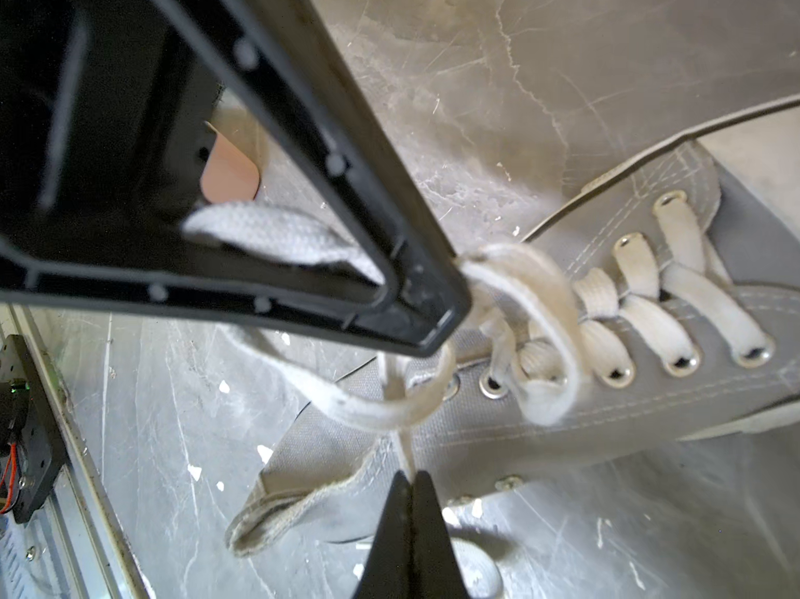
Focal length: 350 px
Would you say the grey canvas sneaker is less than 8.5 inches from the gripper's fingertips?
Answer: yes
